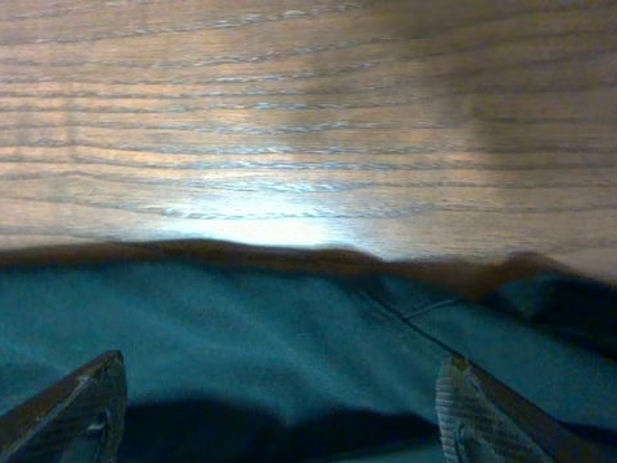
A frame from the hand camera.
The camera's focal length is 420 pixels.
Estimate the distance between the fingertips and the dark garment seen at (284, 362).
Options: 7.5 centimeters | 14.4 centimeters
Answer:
7.5 centimeters
